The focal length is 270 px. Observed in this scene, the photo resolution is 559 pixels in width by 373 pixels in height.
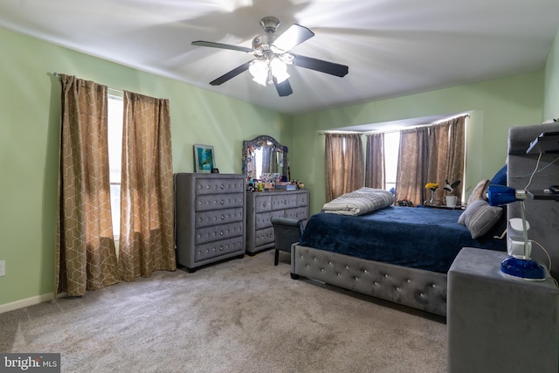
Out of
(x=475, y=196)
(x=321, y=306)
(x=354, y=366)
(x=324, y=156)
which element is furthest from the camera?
(x=324, y=156)

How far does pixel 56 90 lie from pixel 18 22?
565 millimetres

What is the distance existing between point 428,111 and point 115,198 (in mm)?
4223

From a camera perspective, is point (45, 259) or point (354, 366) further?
point (45, 259)

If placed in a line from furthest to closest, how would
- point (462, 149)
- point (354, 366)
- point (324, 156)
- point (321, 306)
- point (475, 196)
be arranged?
point (324, 156) > point (462, 149) > point (475, 196) > point (321, 306) > point (354, 366)

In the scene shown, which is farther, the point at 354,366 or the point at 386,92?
the point at 386,92

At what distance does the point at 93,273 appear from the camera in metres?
2.70

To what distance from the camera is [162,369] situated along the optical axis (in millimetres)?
1619

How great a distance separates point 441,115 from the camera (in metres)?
3.76

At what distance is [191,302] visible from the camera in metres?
2.48

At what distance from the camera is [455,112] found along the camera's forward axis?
361 centimetres

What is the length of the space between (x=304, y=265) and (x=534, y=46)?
306 cm

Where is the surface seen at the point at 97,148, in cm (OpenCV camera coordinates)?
(-186, -38, 274)

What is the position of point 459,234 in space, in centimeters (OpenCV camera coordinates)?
(140, 37, 207)

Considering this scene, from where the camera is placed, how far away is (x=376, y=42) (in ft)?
7.97

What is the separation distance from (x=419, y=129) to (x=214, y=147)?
327cm

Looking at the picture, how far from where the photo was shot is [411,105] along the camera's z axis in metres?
3.94

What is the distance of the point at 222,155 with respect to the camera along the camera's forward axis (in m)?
4.07

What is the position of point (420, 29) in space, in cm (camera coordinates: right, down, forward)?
(116, -130, 221)

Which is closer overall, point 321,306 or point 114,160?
point 321,306

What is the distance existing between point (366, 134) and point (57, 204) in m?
4.59

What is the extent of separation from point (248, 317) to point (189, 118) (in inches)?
105

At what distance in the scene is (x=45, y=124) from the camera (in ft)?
8.25
